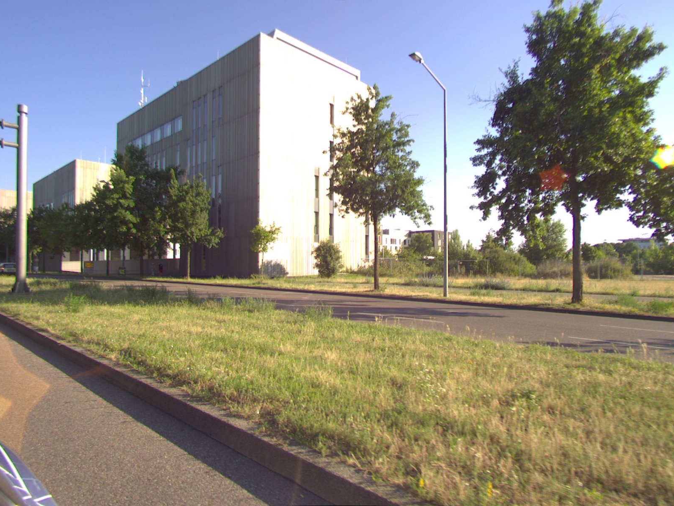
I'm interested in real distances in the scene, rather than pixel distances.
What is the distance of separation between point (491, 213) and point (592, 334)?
9.73 meters

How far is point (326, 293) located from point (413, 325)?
12.3 meters

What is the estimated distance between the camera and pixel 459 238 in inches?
2335

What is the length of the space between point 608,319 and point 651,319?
1090 millimetres

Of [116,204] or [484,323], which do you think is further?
[116,204]

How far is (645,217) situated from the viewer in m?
15.3

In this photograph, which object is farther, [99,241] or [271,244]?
[99,241]

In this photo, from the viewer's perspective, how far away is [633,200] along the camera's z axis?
599 inches

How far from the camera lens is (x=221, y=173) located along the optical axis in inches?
1794

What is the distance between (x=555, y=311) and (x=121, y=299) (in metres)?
15.2

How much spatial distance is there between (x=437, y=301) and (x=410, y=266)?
37.6 m

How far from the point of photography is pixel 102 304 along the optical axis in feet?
42.0

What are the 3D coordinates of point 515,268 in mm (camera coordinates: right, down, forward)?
(18044, 1518, 42234)

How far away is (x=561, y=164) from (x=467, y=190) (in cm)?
439

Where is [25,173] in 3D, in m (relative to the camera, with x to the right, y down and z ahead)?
(-11.88, -2.92, 16.16)

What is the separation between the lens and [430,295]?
73.5ft

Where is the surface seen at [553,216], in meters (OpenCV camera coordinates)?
(8.82, -1.42, 17.03)

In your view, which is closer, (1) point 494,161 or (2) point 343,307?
(2) point 343,307

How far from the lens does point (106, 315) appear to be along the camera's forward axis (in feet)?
33.5

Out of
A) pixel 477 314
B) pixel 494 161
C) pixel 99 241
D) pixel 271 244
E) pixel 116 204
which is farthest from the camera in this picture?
pixel 99 241

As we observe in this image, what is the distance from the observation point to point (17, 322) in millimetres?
9367

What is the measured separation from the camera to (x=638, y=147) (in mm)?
13681

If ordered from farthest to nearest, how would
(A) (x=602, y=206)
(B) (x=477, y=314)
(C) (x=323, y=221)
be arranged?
(C) (x=323, y=221) > (A) (x=602, y=206) > (B) (x=477, y=314)
